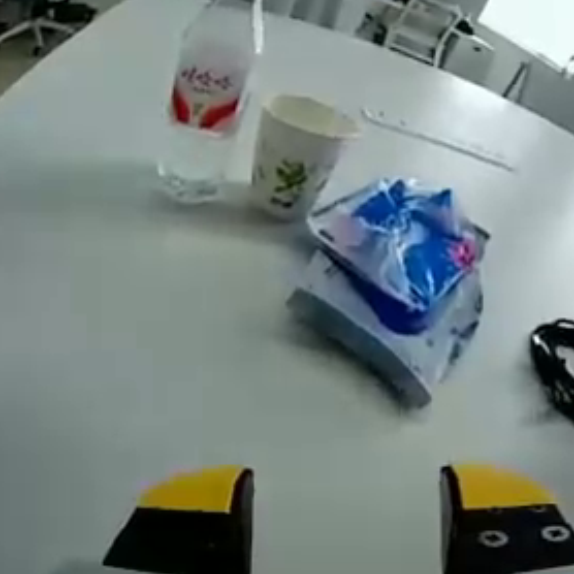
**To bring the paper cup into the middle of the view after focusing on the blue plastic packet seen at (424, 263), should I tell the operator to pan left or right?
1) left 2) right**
1

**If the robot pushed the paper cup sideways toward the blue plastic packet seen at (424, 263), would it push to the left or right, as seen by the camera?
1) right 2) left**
1

